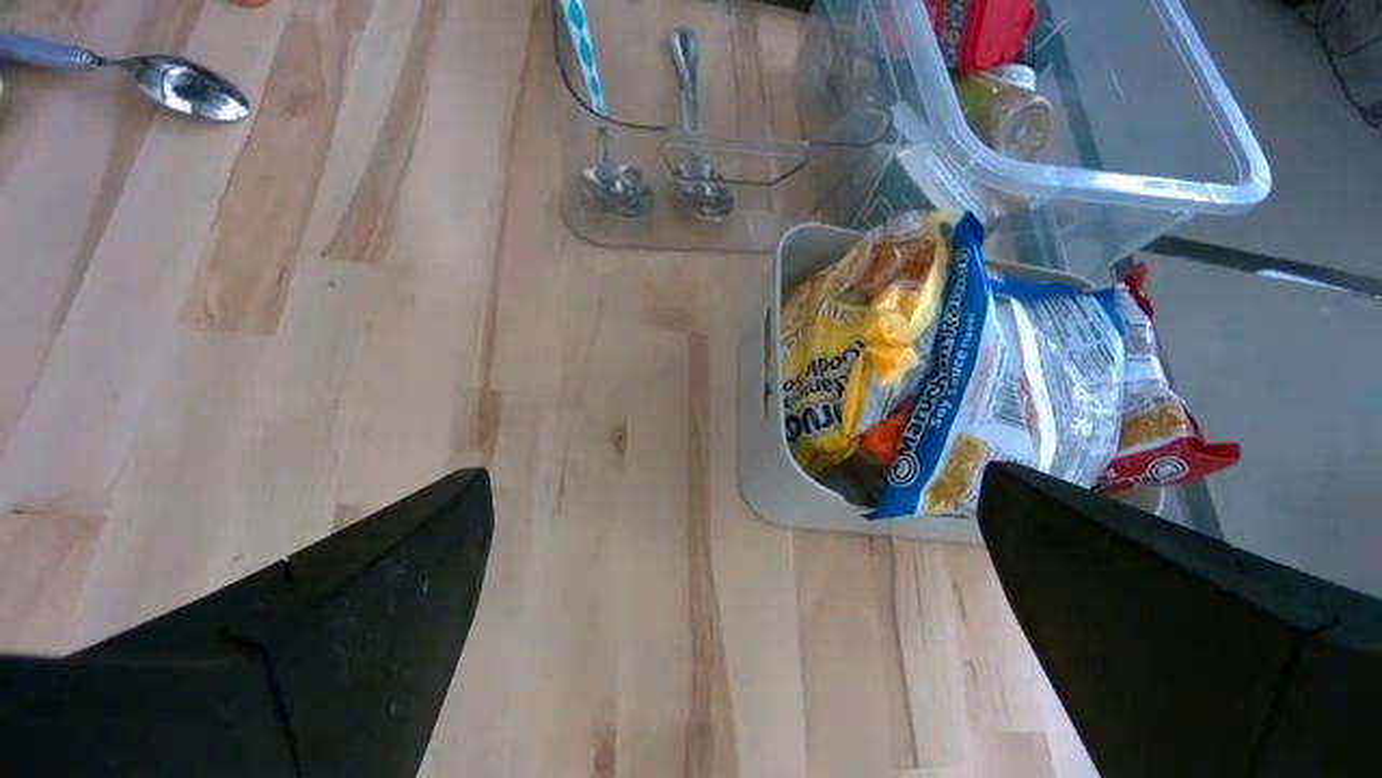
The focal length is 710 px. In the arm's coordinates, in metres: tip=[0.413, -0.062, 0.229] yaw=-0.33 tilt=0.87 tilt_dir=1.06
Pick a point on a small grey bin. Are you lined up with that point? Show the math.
Small grey bin: pixel (761, 467)
Where the gripper would land if lowered straight down: (600, 670)
Gap right in the picture ≈ 0.068 m
Gap up in the picture ≈ 0.089 m
Picture right, in the arm's axes = (cos(yaw), sin(yaw)) = (cos(-0.33), sin(-0.33)) = (0.946, -0.324)
Picture up, in the arm's axes = (-sin(yaw), cos(yaw)) = (0.324, 0.946)
Move = gap right × picture right + gap up × picture up = 0.068 × (0.946, -0.324) + 0.089 × (0.324, 0.946) = (0.093, 0.062) m
New position = tip + move = (0.413, -0.062) + (0.093, 0.062) = (0.506, 0.000) m
Distance to move = √(0.093² + 0.062²) = 0.112 m
Lined up (within 0.02 m)? 0.112 ≥ 0.02, so no
